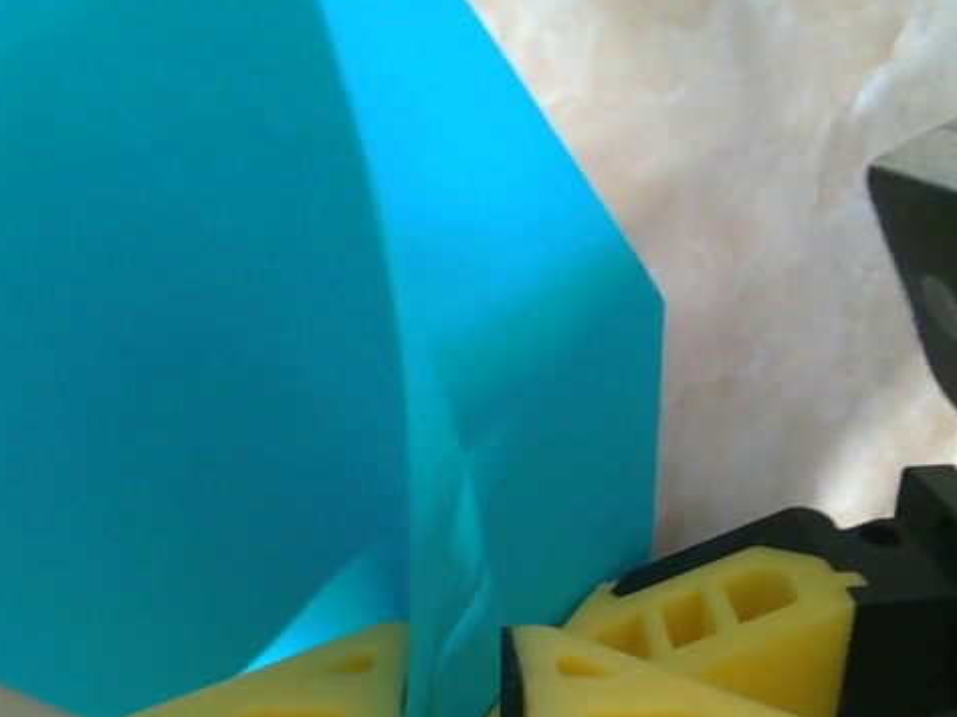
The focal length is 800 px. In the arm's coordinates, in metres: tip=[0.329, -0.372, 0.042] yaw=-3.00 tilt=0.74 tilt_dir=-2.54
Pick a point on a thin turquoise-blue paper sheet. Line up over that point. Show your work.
Thin turquoise-blue paper sheet: at (243, 324)
Going straight down, the gripper lands at: (384, 609)
Gap right in the picture: about -0.018 m
Gap up in the picture: about 0.040 m
Picture right, in the arm's axes = (cos(yaw), sin(yaw)) = (cos(-3.00), sin(-3.00)) = (-0.990, -0.141)
Picture up, in the arm's axes = (-sin(yaw), cos(yaw)) = (0.141, -0.990)
Move = gap right * picture right + gap up * picture up = -0.018 * (-0.990, -0.141) + 0.040 * (0.141, -0.990) = (0.023, -0.037) m
New position = tip + move = (0.329, -0.372) + (0.023, -0.037) = (0.352, -0.409) m
Distance to move = sqrt(0.023^2 + (-0.037)^2) = 0.044 m
Lined up before moving (within 0.02 m)? 0.044 >= 0.02, so no
